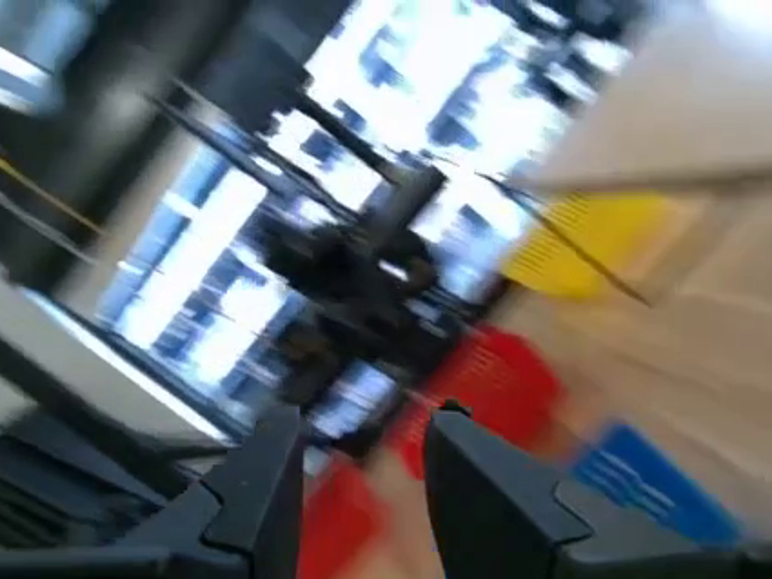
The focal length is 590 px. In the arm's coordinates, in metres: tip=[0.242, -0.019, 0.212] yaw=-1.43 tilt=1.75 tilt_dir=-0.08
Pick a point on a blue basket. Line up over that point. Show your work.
Blue basket: pixel (623, 469)
Where the gripper would land: below the image
Gap right in the image ≈ 0.049 m
Gap up in the image ≈ 0.209 m
Image right, in the arm's axes = (cos(yaw), sin(yaw)) = (cos(-1.43), sin(-1.43)) = (0.140, -0.990)
Image up, in the arm's axes = (-sin(yaw), cos(yaw)) = (0.990, 0.140)
Move = gap right × image right + gap up × image up = 0.049 × (0.140, -0.990) + 0.209 × (0.990, 0.140) = (0.214, -0.019) m
New position = tip + move = (0.242, -0.019) + (0.214, -0.019) = (0.456, -0.038) m
Length of the move = √(0.214² + (-0.019)²) = 0.215 m
Lined up before moving (within 0.02 m)? 0.215 ≥ 0.02, so no
